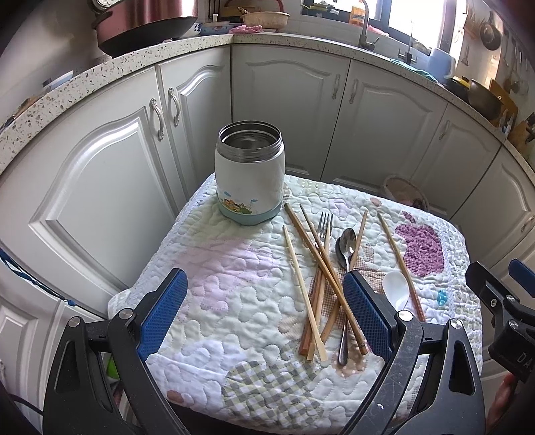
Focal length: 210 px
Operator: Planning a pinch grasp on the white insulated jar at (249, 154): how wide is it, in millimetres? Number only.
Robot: 91
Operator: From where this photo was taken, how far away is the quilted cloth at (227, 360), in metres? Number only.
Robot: 0.191
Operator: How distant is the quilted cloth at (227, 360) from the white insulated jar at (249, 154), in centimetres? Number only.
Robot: 23.8
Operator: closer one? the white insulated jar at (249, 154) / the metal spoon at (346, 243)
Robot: white insulated jar
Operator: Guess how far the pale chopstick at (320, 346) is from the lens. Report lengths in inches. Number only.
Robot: 7.6
